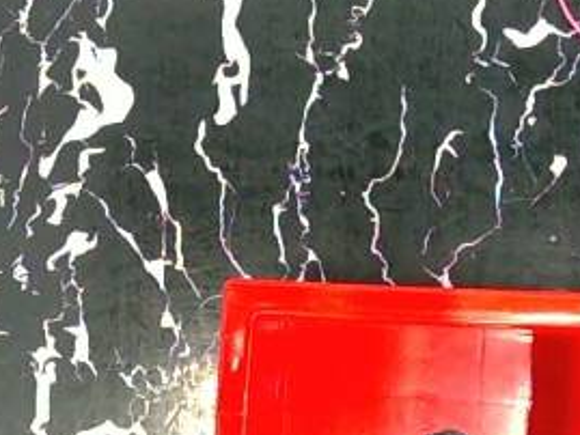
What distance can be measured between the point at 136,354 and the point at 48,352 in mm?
37

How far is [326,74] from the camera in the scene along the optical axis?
32.7 centimetres

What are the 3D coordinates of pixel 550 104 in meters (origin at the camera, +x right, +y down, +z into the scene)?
(0.091, -0.039, 0.317)

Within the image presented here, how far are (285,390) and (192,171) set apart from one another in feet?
0.300

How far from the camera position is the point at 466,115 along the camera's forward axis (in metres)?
0.320

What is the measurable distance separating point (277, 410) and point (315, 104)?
0.116m

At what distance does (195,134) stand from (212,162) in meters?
0.013

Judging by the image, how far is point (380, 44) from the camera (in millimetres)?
327

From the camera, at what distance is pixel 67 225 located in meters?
0.329

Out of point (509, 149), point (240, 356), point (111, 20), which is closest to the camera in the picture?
point (240, 356)

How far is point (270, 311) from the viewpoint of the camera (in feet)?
0.776

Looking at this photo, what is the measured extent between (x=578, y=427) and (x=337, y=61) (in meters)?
0.156

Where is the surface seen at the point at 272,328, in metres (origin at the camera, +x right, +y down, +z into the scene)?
(-0.005, 0.032, 0.244)

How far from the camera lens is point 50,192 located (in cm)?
33.2

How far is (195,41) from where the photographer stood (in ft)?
1.098

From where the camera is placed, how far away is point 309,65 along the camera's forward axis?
12.94 inches

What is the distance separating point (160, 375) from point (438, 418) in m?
0.105

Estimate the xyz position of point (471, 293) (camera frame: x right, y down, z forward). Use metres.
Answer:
(0.048, 0.021, 0.233)

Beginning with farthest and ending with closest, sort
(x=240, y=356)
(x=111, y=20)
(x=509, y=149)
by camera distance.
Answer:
1. (x=111, y=20)
2. (x=509, y=149)
3. (x=240, y=356)

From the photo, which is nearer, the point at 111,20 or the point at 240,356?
the point at 240,356

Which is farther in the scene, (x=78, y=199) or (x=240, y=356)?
(x=78, y=199)

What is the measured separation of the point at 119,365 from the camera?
319 millimetres
